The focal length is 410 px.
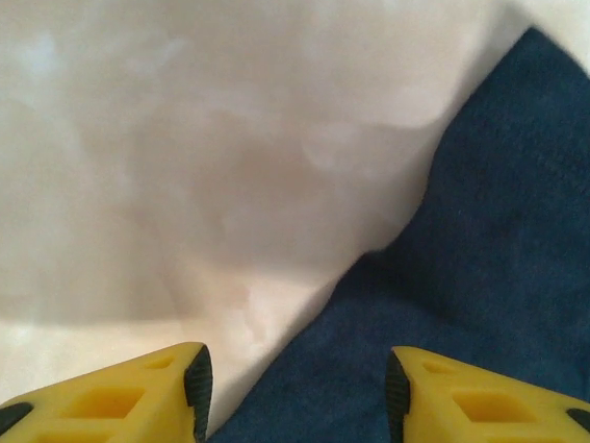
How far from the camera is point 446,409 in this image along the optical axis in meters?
0.064

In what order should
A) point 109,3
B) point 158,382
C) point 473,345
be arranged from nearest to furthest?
point 158,382 < point 109,3 < point 473,345

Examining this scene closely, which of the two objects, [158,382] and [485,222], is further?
[485,222]

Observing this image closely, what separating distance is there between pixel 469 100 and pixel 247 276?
0.075 meters

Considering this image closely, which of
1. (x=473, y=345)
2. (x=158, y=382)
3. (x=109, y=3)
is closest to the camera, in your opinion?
(x=158, y=382)

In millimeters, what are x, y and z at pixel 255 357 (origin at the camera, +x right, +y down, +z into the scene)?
(-11, 36, 110)

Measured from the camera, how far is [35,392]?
68 millimetres

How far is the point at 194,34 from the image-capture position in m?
0.098

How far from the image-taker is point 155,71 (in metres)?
0.098

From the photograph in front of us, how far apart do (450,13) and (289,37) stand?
1.69 inches

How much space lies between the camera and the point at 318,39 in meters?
0.102

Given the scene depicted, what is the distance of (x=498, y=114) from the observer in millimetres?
108

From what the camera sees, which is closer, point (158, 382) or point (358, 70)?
point (158, 382)

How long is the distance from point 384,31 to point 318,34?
0.056ft

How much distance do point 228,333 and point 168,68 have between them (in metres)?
0.069

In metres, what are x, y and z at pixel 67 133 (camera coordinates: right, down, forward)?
(-0.055, -0.021, 0.098)

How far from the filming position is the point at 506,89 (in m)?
0.108

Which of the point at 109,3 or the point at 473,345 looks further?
the point at 473,345

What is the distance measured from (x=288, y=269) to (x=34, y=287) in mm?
63

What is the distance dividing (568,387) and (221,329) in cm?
10.7

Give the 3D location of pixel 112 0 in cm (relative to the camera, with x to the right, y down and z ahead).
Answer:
(-4.3, -5.2, 9.5)

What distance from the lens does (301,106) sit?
4.08 inches

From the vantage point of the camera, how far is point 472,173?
108 mm
